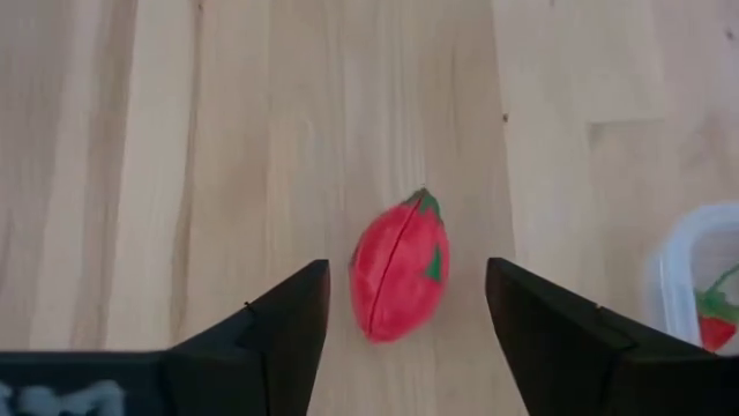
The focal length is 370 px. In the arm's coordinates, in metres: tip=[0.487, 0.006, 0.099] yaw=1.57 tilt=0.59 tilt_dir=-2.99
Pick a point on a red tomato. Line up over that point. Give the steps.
Red tomato: at (400, 270)
Going straight down, the gripper lands at: (409, 280)
Gap right in the picture ~ -0.004 m
Gap up in the picture ~ 0.004 m
Picture right, in the arm's axes = (cos(yaw), sin(yaw)) = (cos(1.57), sin(1.57)) = (0.001, 1.000)
Picture up, in the arm's axes = (-sin(yaw), cos(yaw)) = (-1.000, 0.001)
Move = gap right * picture right + gap up * picture up = -0.004 * (0.001, 1.000) + 0.004 * (-1.000, 0.001) = (-0.004, -0.004) m
New position = tip + move = (0.487, 0.006) + (-0.004, -0.004) = (0.483, 0.002) m
Length of the move = sqrt((-0.004)**2 + (-0.004)**2) = 0.006 m
Lined up already (within 0.02 m)? 0.006 < 0.02, so yes
